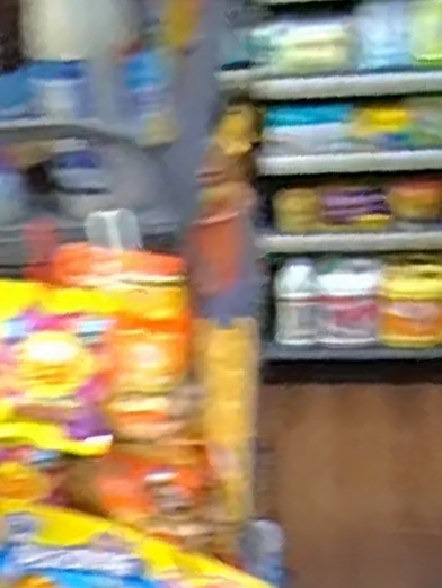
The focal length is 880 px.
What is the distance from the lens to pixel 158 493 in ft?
2.015

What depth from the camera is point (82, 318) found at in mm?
579

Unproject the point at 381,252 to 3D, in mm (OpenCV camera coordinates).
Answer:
(367, -88, 2111)

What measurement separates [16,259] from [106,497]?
7.45 inches

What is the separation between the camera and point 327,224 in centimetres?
207.5

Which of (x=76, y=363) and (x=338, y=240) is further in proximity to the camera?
(x=338, y=240)

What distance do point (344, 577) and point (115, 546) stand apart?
1.203m

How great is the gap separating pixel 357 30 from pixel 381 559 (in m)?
1.039

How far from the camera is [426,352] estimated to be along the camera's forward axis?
2.203 m

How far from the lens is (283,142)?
6.748 feet

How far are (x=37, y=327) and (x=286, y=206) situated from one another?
59.95 inches

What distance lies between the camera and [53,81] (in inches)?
22.20

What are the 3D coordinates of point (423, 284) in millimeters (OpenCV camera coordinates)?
(461, -15, 2098)

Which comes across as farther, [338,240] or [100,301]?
[338,240]

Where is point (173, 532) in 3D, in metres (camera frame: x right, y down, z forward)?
(-0.035, 0.175, 0.631)

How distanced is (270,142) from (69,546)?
4.965 ft

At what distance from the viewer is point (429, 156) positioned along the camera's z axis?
1936 millimetres

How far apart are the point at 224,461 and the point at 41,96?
1.061 feet

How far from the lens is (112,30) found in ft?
1.831

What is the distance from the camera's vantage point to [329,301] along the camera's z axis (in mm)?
2170
